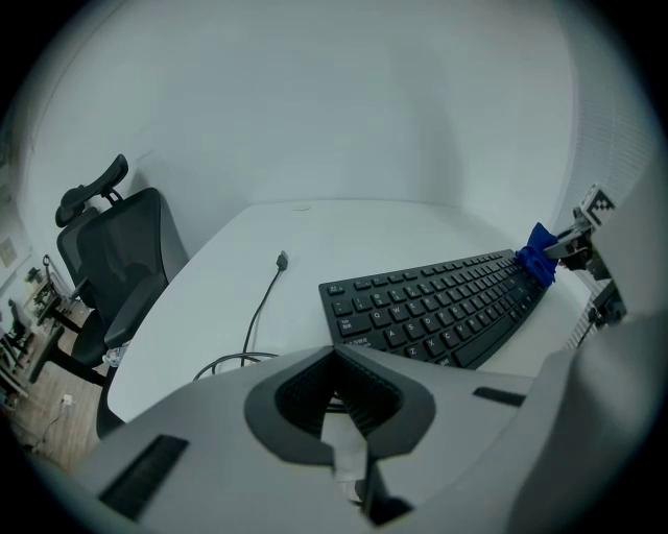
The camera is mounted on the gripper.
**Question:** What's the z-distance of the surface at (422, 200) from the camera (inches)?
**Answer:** Around 21.1 inches

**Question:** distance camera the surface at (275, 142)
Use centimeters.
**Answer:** Around 39.8 centimeters

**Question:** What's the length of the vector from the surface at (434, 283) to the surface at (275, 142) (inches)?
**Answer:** Around 21.9 inches

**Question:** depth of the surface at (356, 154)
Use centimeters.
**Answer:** Around 44.2 centimeters

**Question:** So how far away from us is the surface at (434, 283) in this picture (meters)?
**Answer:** Around 0.160 meters

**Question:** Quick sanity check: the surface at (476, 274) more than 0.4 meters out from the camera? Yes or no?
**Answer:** No

